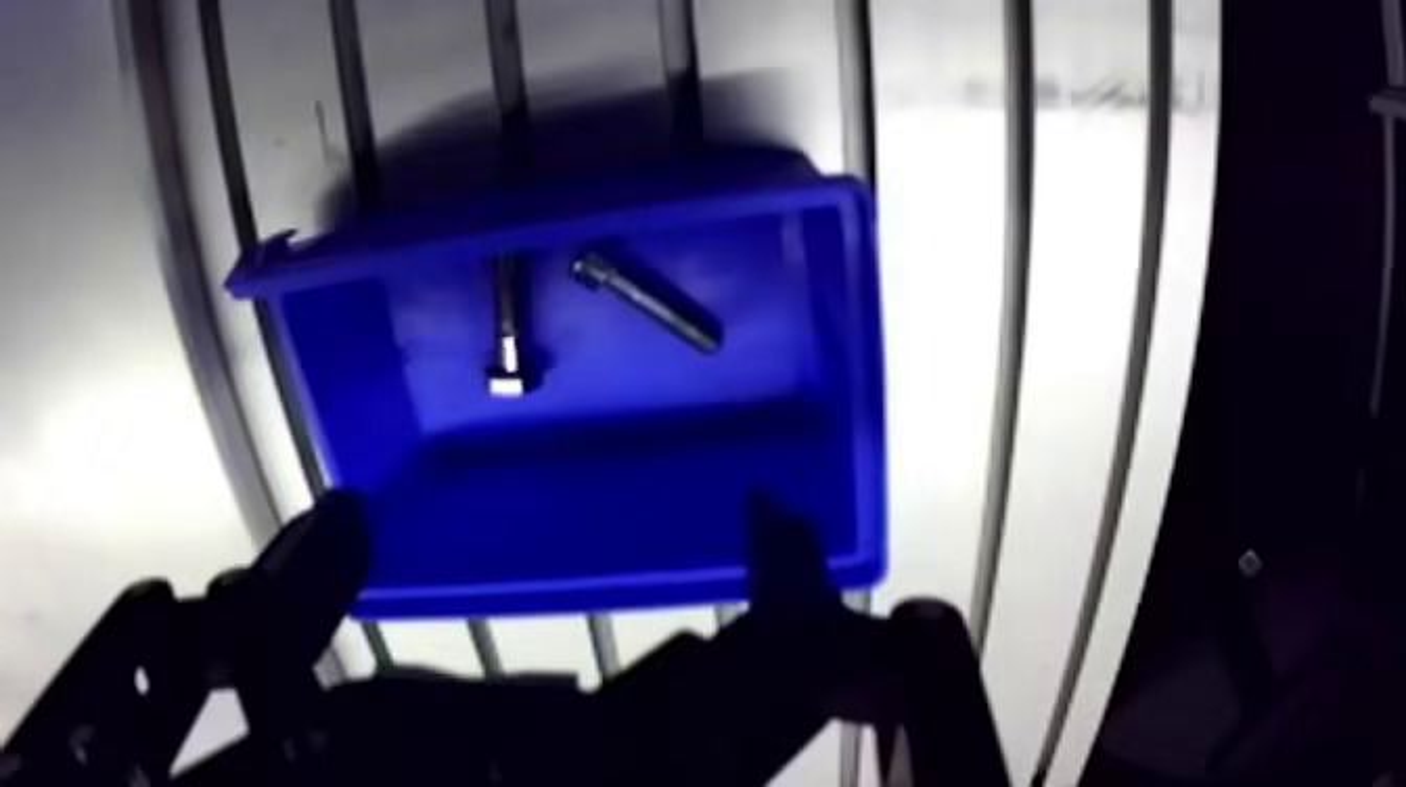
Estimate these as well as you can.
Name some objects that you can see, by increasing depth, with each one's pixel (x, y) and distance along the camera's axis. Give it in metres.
1. metal bolt: [593, 271], 0.224 m
2. metal bolt: [507, 377], 0.238 m
3. blue plastic bin: [626, 480], 0.243 m

